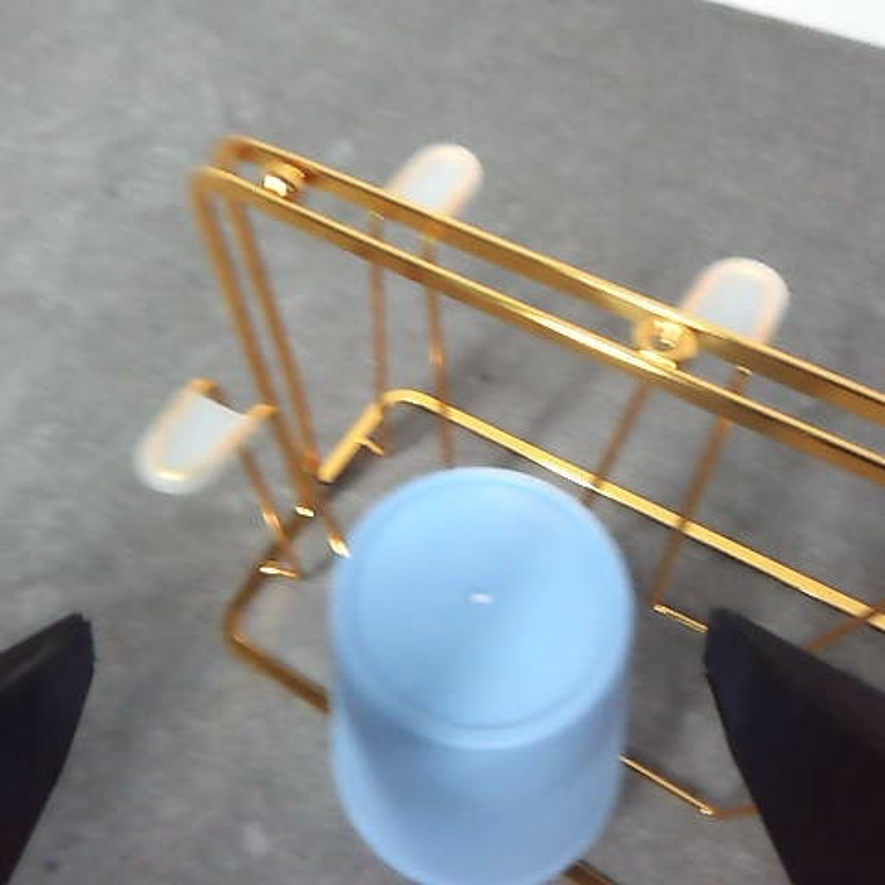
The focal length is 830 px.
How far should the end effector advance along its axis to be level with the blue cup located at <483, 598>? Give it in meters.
0.031 m ahead.

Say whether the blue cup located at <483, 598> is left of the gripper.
nope

